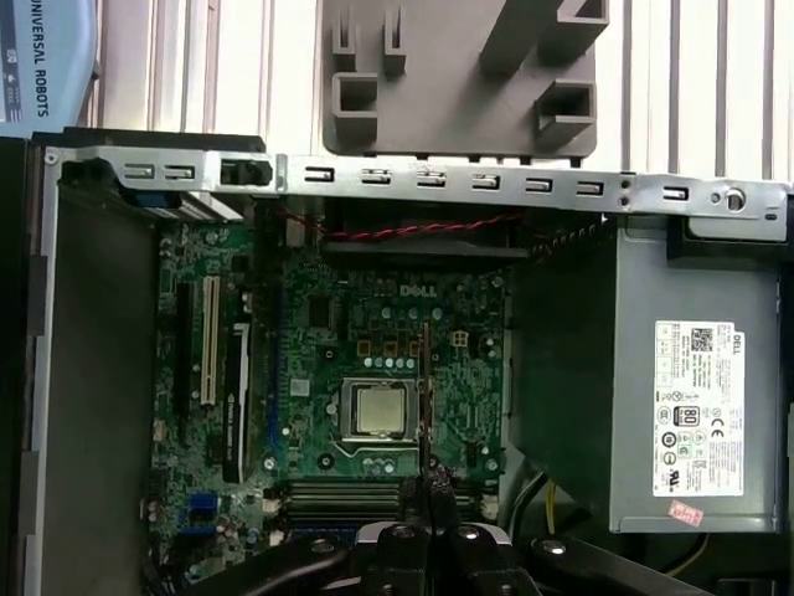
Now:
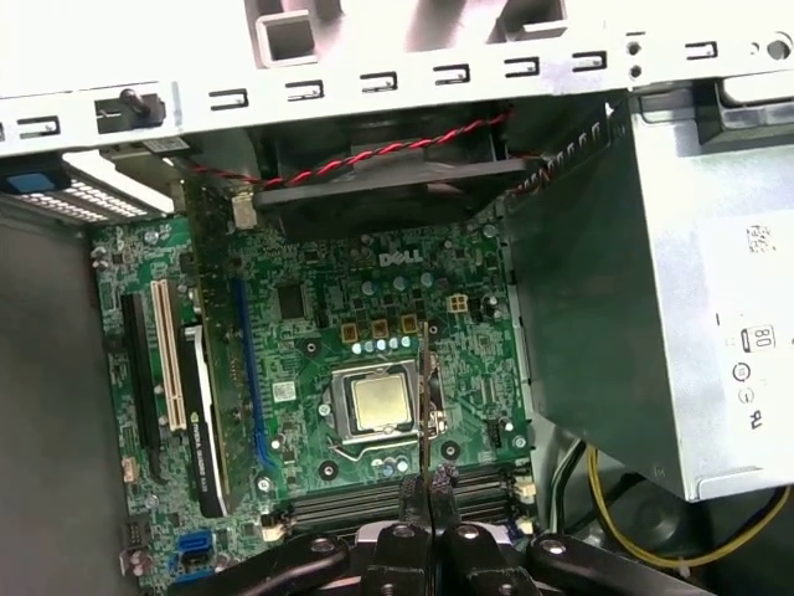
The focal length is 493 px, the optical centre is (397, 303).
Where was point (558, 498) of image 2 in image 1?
[517, 519]
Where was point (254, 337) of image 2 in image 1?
[283, 337]
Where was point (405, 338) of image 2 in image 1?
[410, 360]
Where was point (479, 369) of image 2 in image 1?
[468, 397]
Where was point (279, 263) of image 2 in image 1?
[315, 278]
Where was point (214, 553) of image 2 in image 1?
[216, 514]
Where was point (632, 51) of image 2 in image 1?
[623, 185]
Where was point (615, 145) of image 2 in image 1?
[604, 246]
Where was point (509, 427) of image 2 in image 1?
[485, 451]
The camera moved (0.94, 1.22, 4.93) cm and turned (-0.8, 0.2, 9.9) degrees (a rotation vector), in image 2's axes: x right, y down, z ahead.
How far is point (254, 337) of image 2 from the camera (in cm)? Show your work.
Same point in image 1: (283, 337)
Lens distortion: small
Corrected for the turn = (283, 337) rotated by (0.8, -0.2, -9.9) degrees = (288, 349)
Parallax in x = 288 − 254 = 34 px
Pixels from centre = 288 − 397 = -109 px
Depth = (focal length × move right − pixels from centre × move ahead) ÷ parallax = (493 × 0.94 − (-109) × 4.93) ÷ 34 = (463.42 − (-537.37)) ÷ 34 = 1000.79 ÷ 34 = 29.4 cm
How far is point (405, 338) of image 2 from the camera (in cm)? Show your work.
Same point in image 1: (410, 360)
Lens distortion: small
Corrected for the turn = (410, 360) rotated by (0.8, -0.2, -9.9) degrees = (417, 350)
Parallax in x = 417 − 405 = 12 px
Pixels from centre = 417 − 397 = 20 px
Depth = (focal length × move right − pixels from centre × move ahead) ÷ parallax = (493 × 0.94 − 20 × 4.93) ÷ 12 = (463.42 − 98.6) ÷ 12 = 364.82 ÷ 12 = 30.4 cm
